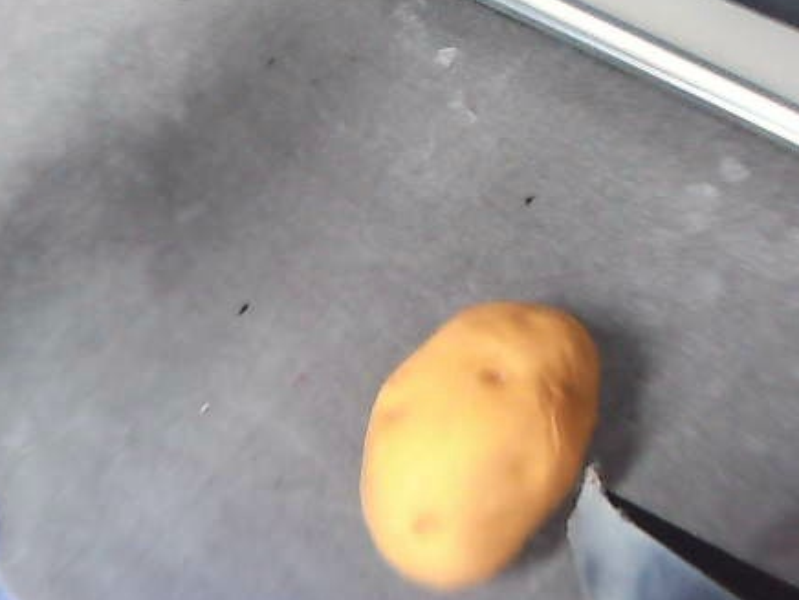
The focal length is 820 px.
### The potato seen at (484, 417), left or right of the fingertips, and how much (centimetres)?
It's 5.8 cm right.

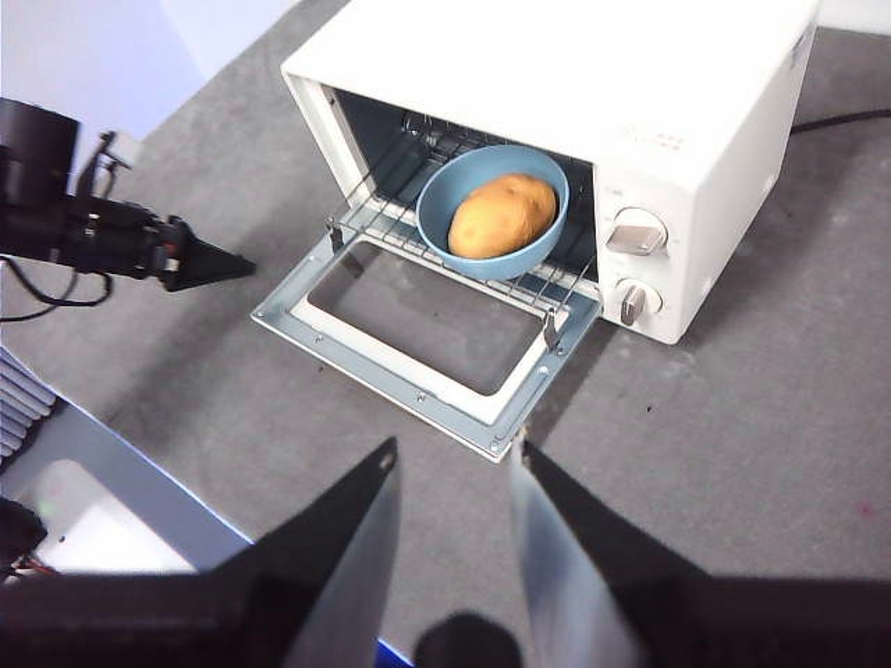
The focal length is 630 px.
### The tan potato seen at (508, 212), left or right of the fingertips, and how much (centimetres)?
It's 4.0 cm right.

